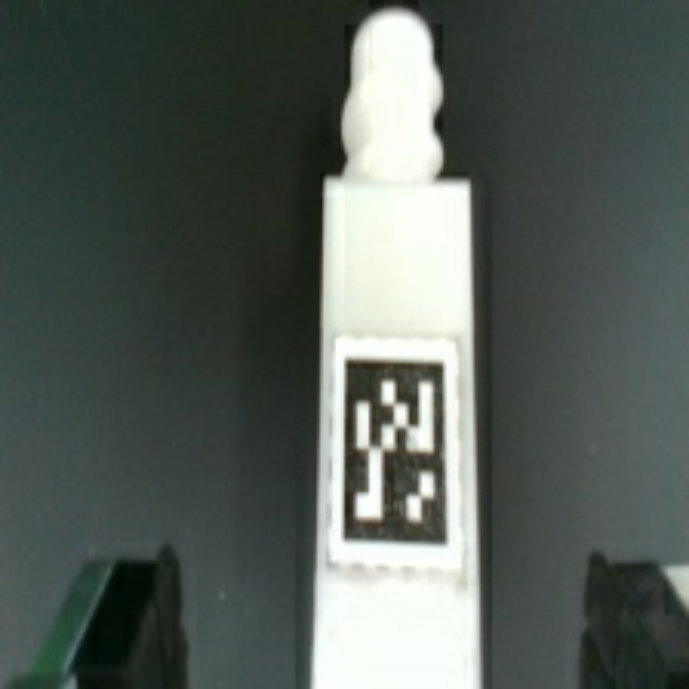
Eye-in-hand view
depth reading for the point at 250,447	125mm
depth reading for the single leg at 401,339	97mm
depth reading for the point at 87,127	140mm
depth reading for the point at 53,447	126mm
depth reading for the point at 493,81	139mm
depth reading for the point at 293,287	131mm
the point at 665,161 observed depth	135mm
